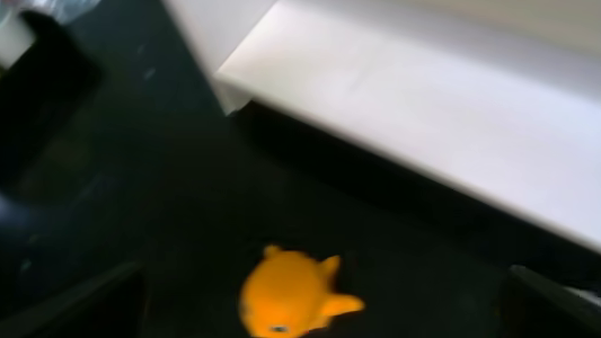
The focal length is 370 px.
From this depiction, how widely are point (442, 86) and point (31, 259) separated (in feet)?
1.722

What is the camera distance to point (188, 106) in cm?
53.4

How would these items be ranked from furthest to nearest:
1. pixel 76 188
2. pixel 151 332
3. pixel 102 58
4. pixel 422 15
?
1. pixel 102 58
2. pixel 76 188
3. pixel 422 15
4. pixel 151 332

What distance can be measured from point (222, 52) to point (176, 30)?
247 mm

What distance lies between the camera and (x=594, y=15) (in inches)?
13.16

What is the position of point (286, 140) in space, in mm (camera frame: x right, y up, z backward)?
(-18, 37, -480)

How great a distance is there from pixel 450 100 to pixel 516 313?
0.308 m

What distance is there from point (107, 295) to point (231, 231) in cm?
35.6

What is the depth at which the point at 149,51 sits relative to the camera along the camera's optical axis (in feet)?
1.988

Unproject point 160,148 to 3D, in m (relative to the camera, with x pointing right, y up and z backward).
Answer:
(-0.193, 0.029, -0.504)

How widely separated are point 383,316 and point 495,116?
0.733 feet

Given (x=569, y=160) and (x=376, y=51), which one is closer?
(x=569, y=160)

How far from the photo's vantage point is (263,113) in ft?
1.660

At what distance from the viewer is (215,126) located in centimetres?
50.8

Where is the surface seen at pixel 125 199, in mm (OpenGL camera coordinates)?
(-226, -40, -472)

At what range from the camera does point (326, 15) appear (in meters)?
0.444

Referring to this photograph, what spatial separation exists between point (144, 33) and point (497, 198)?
0.599 m

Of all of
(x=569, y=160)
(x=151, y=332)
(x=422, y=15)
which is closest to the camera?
(x=569, y=160)

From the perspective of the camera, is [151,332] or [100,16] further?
[100,16]

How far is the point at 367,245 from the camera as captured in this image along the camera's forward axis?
0.401 meters

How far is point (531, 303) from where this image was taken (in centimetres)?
8.3

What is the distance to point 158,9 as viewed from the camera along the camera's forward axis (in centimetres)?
65.6

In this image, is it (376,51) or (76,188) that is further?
(76,188)
